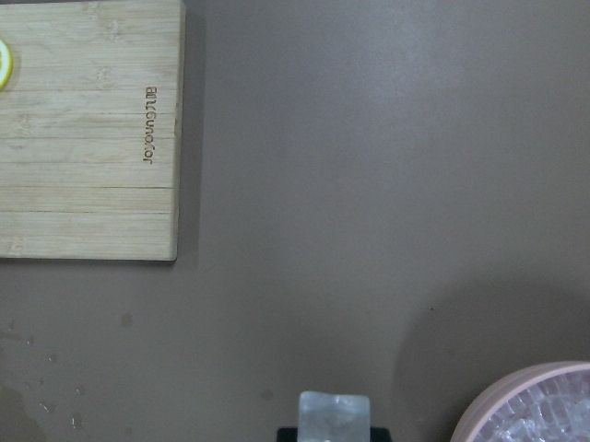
(1) Work out how far the point at 544,238 is from the camera's viewpoint.
Solution: 36.5 centimetres.
(2) If you measured straight from the point at 494,89 to the point at 6,182 with a ruler, what would you get?
Solution: 44.8 centimetres.
(3) So how far away from us is the point at 6,182 in this picture?
Solution: 38.9 centimetres.
(4) What's the range from the camera to the point at 358,220?
Solution: 37.8 centimetres.
(5) What's the distance to the point at 494,89 from the camera position?
Solution: 37.8 centimetres.
(6) What's the spatial distance between the point at 520,239 and the point at 544,238?
Solution: 2.0 centimetres.
(7) please estimate depth for the point at 115,214
Solution: 38.0 centimetres.
(8) Guess how far the point at 525,141 is from the lens.
Solution: 37.2 centimetres.
